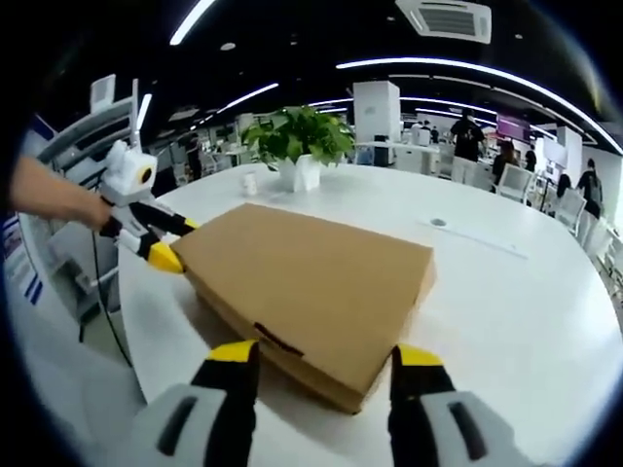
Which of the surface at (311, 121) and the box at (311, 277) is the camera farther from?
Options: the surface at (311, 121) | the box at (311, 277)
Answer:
the surface at (311, 121)
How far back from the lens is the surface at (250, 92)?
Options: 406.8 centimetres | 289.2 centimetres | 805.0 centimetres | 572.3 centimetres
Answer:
406.8 centimetres
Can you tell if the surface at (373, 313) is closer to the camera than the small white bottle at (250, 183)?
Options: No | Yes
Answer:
Yes
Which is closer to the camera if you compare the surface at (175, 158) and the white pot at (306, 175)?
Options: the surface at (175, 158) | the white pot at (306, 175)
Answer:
the white pot at (306, 175)
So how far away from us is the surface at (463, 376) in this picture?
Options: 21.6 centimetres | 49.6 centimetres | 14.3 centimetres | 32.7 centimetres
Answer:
14.3 centimetres
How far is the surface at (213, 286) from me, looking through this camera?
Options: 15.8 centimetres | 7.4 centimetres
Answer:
15.8 centimetres
